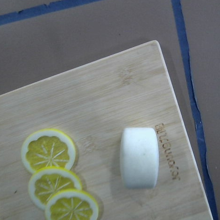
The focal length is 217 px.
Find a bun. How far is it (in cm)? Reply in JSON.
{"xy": [140, 157], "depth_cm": 20.5}
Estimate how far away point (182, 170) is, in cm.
24.8
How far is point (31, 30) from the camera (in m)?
0.23
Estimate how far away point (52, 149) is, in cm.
23.8
